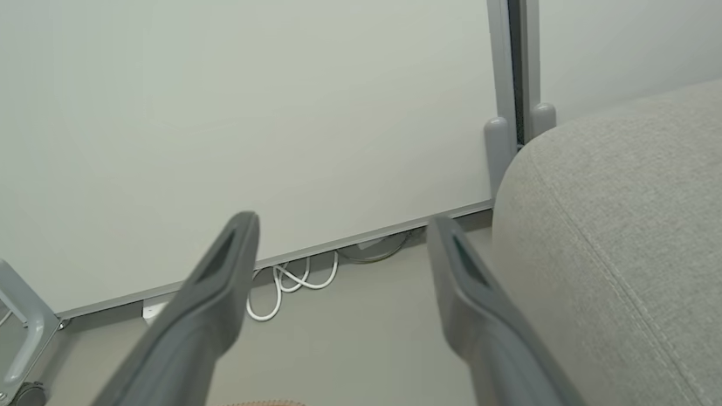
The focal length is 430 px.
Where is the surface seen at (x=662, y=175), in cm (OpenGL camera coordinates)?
(22.3, 2.1, -31.8)

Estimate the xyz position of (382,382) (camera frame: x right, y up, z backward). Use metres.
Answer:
(0.032, -0.268, -0.635)

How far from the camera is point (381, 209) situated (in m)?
0.780

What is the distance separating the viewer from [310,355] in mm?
707

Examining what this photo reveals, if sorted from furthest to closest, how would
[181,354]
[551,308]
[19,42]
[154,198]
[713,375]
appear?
1. [154,198]
2. [19,42]
3. [551,308]
4. [713,375]
5. [181,354]

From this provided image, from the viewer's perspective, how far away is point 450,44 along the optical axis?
2.070 ft

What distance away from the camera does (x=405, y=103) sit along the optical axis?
675mm

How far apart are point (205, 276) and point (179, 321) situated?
1.3 centimetres

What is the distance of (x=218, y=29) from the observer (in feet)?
1.927

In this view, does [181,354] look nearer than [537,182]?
Yes

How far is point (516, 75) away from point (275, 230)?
485 mm

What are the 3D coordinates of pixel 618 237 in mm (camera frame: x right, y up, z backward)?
(178, -24, -297)

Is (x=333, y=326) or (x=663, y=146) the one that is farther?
(x=333, y=326)

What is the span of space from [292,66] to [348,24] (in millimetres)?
100

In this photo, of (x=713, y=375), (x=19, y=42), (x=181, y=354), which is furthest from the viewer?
(x=19, y=42)

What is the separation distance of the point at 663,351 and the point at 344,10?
21.04 inches

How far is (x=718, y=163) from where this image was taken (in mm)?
305

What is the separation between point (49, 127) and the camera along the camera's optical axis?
63.7 centimetres

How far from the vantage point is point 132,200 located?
2.363ft

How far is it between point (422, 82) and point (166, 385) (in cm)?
64.4

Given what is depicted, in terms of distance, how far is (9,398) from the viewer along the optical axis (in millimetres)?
709

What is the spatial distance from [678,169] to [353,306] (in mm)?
565

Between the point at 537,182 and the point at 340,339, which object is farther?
the point at 340,339
